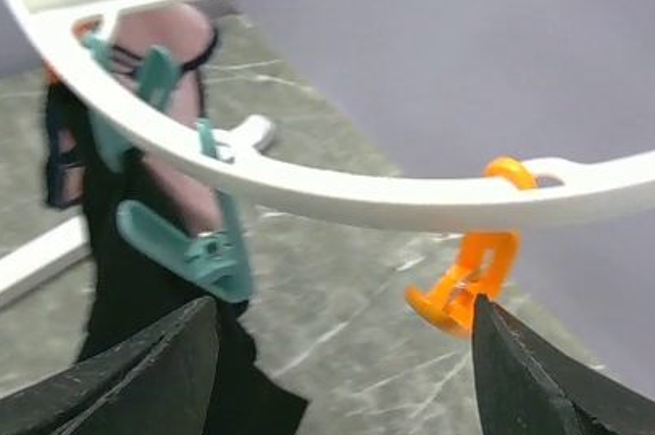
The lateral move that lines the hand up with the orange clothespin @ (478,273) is 36 millimetres to the right.
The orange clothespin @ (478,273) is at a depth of 171 millimetres.
